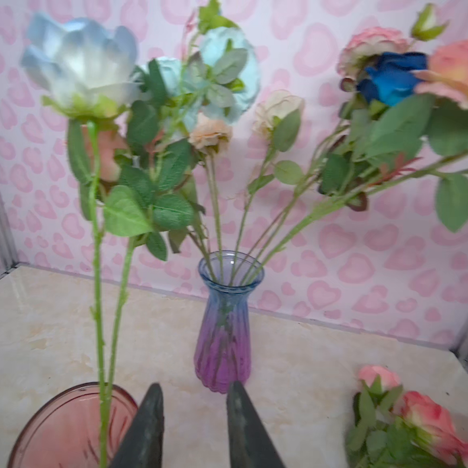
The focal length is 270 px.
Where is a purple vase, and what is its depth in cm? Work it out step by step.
Position in the image: (222, 353)
Opposite edges: (214, 391), (233, 251)
Size in the image = √((233 - 214)² + (391 - 251)²) = 141 px
Real size ≈ 23.1 cm
Distance = focal length · real size / size in the image = 270 · 23.1 / 141 = 44.2 cm
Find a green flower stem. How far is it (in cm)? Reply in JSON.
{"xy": [90, 125], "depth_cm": 19.3}
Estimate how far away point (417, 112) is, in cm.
20.4
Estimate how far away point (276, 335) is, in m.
0.595
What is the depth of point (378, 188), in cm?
24.3
